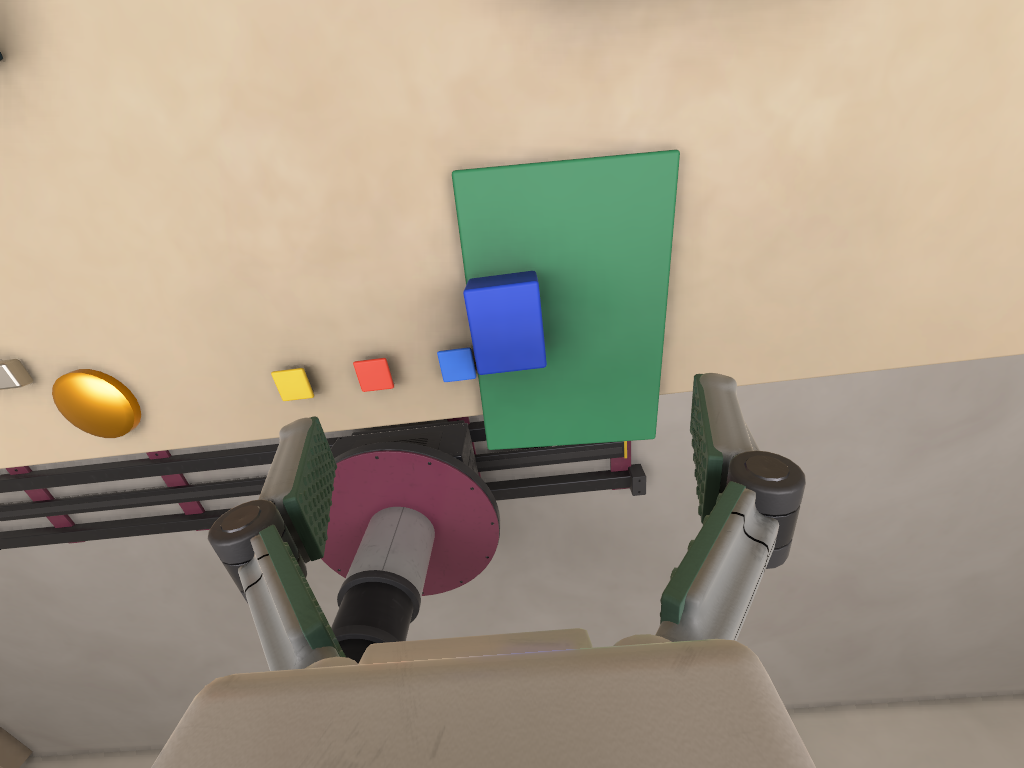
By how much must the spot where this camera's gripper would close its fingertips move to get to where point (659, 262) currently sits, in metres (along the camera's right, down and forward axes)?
(0.088, -0.085, 0.080)

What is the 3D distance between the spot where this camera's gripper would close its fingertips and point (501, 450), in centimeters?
106.2

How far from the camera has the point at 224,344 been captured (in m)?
0.270

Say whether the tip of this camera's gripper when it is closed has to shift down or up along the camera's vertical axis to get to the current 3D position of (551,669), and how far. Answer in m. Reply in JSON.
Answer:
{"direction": "down", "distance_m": 0.022}

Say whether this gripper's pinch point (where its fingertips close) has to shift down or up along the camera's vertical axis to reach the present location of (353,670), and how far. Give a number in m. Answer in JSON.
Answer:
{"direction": "down", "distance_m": 0.024}

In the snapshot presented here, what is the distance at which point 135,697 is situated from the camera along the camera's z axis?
1.794 metres

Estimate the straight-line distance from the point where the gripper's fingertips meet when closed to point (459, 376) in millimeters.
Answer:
115

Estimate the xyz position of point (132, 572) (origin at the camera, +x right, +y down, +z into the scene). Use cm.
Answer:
(-132.7, 65.9, 144.2)

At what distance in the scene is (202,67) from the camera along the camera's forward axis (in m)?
0.204

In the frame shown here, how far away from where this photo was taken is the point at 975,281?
0.818ft

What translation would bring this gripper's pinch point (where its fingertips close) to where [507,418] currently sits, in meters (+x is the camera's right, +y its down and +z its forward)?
(0.000, 0.009, 0.127)

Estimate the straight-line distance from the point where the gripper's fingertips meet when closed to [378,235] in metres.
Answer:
0.150

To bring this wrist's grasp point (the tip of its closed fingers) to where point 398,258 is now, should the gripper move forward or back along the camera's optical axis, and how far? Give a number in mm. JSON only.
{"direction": "forward", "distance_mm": 87}

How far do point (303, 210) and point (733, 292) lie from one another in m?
0.258

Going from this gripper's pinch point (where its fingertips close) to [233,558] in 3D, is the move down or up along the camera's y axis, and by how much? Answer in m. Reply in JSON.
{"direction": "down", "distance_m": 0.029}

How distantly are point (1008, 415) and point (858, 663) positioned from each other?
3.799 ft

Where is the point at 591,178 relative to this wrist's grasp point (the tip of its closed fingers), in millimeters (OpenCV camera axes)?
(45, -123, 61)

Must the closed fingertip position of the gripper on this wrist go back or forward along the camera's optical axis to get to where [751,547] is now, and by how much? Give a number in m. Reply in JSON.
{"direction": "back", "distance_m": 0.069}

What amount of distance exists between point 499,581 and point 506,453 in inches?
22.40

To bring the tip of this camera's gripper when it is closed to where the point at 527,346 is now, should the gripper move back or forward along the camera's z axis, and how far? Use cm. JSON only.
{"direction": "forward", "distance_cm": 7.1}
